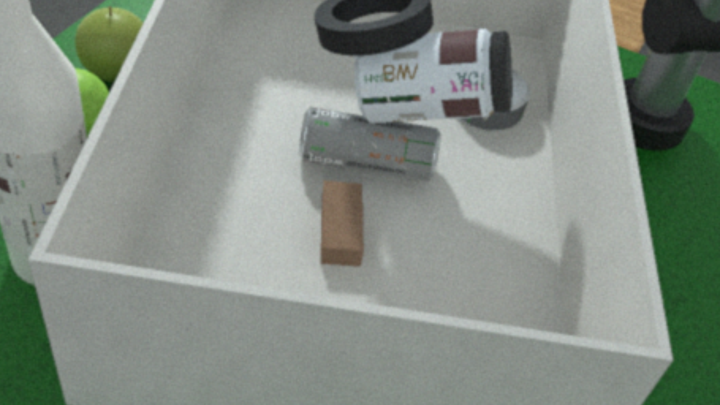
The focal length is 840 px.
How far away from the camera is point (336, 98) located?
3.030ft

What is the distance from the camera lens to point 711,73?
247.7cm

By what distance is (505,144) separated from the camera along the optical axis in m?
0.905

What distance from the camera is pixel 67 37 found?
94.4 centimetres

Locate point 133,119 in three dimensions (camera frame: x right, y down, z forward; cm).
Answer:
(-18.0, -6.6, 67.8)

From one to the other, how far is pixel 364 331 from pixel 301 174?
12.96 inches

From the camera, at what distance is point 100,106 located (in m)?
0.803

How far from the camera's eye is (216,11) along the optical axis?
958 mm

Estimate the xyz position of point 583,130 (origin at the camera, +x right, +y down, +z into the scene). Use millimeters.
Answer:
(209, -67, 795)

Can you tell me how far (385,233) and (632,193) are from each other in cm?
24.6

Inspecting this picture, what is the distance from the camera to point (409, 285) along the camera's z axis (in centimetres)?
75.2

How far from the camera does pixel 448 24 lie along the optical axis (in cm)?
105.2

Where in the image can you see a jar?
(437, 78)

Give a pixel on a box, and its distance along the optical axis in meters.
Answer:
[342,223], 0.764 meters

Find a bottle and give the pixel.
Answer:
(18, 92)
